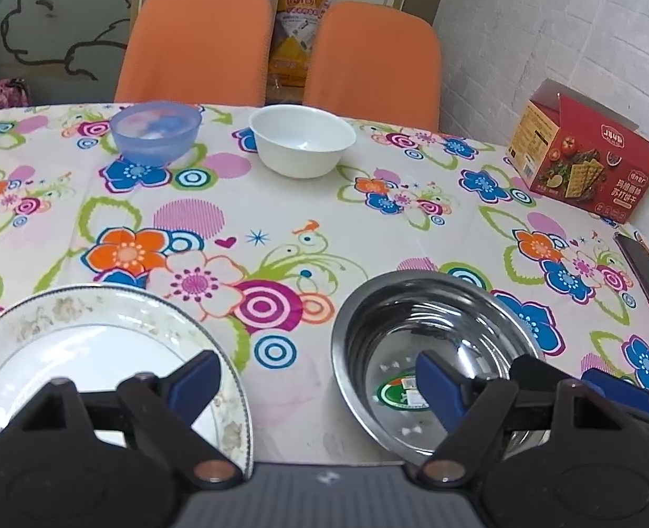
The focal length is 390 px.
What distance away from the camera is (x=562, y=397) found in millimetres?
82

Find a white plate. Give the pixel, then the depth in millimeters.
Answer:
(84, 333), 204 millimeters

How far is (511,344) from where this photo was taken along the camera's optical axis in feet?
0.822

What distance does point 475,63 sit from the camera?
1.023 metres

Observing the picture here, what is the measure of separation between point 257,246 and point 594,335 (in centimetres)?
34.3

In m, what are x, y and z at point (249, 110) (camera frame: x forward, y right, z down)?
(0.524, -0.108, -0.219)

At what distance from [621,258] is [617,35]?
48.2 cm

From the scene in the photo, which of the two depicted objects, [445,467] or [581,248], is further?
[581,248]

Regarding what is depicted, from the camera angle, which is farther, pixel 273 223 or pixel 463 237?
pixel 463 237

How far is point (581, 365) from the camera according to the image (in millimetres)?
294

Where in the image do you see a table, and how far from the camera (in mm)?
(373, 238), 362 mm

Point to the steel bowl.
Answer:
(425,333)

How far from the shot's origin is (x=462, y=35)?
1.078m

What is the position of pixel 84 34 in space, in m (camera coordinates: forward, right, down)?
(1.102, -0.933, -0.880)

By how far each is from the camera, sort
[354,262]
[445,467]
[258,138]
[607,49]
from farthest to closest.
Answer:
1. [607,49]
2. [258,138]
3. [354,262]
4. [445,467]

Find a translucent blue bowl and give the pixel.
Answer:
(156, 131)

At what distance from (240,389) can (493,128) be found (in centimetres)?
103.1

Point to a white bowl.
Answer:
(302, 138)

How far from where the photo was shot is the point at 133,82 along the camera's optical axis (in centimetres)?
80.3

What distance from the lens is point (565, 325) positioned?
0.328 m

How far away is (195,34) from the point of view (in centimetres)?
77.9

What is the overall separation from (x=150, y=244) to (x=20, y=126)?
34.6cm
